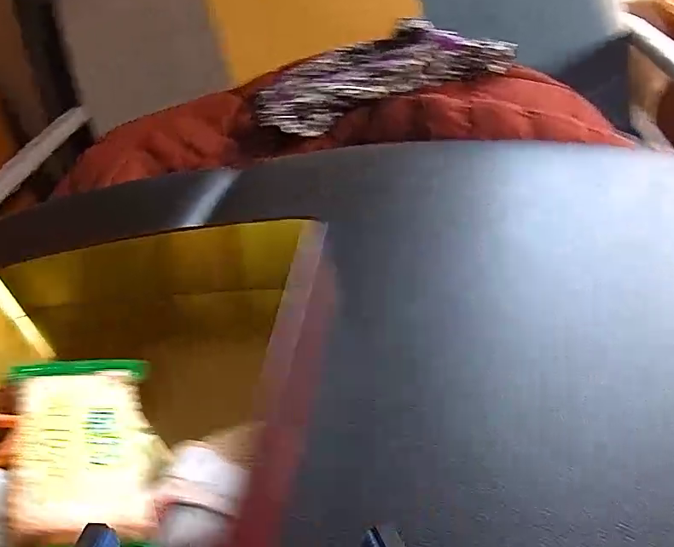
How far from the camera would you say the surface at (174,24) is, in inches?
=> 37.1 in
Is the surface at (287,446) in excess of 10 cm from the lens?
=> Yep
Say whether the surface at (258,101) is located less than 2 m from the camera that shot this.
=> Yep
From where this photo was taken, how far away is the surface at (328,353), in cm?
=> 28.4 cm
